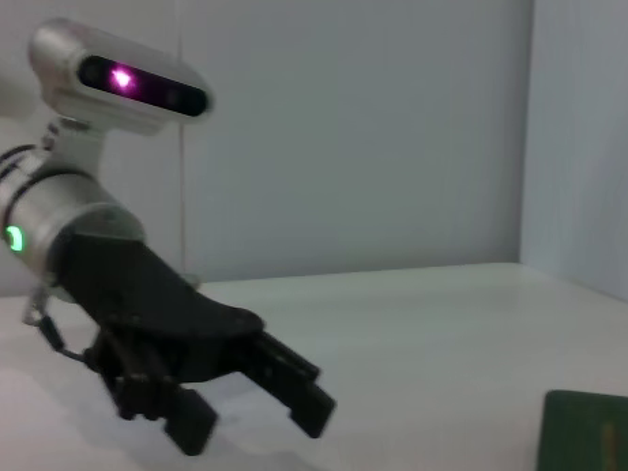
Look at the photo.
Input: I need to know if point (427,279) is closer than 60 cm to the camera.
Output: No
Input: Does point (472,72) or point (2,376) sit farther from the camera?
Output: Point (472,72)
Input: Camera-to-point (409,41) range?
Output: Roughly 84.3 cm
